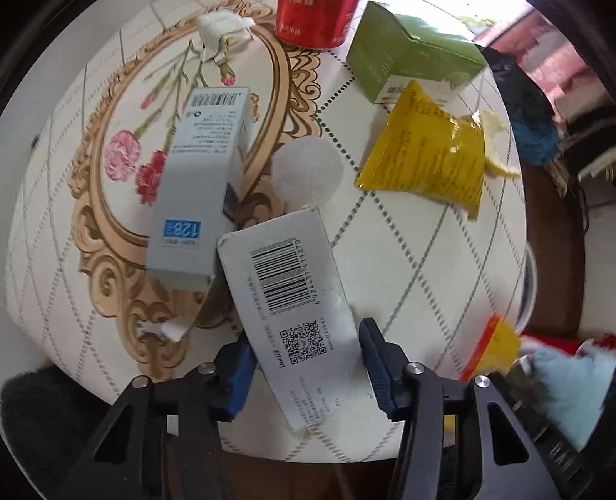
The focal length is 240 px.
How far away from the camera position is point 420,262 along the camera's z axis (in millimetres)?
126

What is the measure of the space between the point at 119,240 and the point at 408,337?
0.178 metres

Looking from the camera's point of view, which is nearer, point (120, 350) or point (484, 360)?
point (120, 350)

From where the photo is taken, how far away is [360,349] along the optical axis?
9.3 centimetres

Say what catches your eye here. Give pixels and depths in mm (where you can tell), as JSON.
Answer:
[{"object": "red can", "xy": [312, 19]}, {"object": "clear lid", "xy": [308, 173]}, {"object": "round table", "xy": [404, 269], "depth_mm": 124}, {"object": "green box", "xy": [404, 50]}, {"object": "yellow snack bag", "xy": [427, 162], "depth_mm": 100}, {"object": "grey-blue box", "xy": [196, 173]}]

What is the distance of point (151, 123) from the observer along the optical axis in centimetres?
10.8

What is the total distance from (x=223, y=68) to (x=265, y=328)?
172 mm

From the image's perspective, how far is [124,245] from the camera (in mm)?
103

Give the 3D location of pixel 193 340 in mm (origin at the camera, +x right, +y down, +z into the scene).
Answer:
(-61, 42, 107)

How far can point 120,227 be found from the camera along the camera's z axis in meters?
0.103

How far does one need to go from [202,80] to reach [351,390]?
0.675 ft

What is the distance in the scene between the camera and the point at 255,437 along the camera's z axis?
0.106 metres

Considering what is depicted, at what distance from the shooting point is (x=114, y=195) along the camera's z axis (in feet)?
0.338

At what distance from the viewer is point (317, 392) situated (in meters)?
0.089

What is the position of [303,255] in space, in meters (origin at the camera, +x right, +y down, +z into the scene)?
(-0.002, -0.002, 0.087)

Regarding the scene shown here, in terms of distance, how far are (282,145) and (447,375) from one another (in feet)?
0.587

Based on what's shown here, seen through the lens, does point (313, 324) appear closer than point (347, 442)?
Yes
